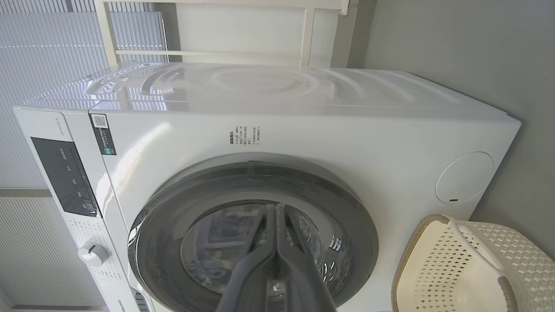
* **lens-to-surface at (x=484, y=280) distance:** 491 millimeters
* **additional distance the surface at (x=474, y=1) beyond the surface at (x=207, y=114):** 145 millimeters
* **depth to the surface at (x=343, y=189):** 412 millimeters
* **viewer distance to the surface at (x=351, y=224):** 434 millimeters
